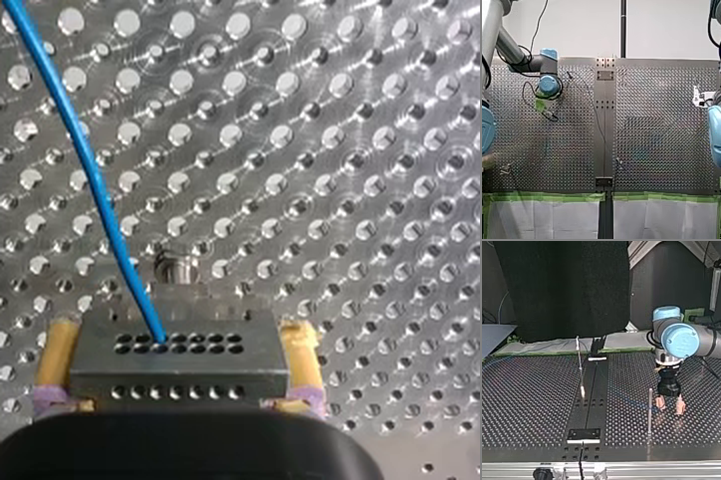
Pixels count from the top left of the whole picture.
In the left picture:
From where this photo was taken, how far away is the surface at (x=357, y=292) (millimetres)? About 275 mm.
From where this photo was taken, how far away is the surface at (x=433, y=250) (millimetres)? About 270 mm.
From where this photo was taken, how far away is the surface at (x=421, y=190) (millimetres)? About 258 mm.
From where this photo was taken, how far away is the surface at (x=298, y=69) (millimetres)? About 228 mm.
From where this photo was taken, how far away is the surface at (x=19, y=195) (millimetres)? About 238 mm.
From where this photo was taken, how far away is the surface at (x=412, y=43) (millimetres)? About 229 mm.
